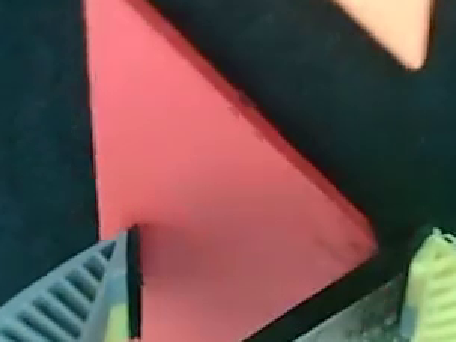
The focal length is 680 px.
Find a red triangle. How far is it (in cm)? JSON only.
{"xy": [191, 186], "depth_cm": 11.6}
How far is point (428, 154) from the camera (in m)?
0.117
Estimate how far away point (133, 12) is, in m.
0.102
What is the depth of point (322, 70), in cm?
11.1
